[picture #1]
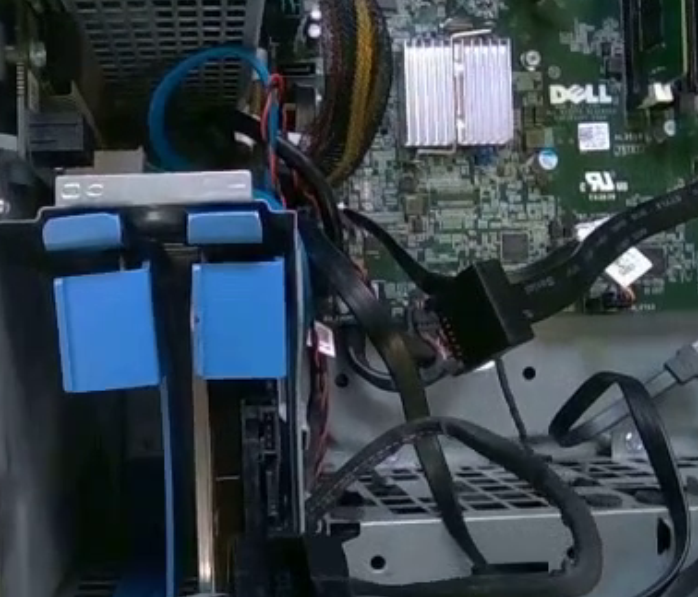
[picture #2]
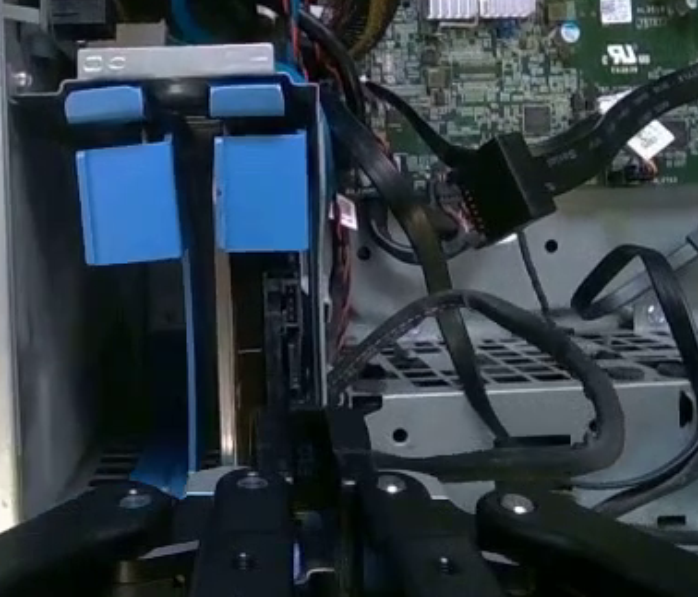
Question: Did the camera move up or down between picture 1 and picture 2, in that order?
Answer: Down

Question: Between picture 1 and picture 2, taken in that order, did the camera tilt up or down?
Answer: Down

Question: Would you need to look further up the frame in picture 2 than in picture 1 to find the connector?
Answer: Yes

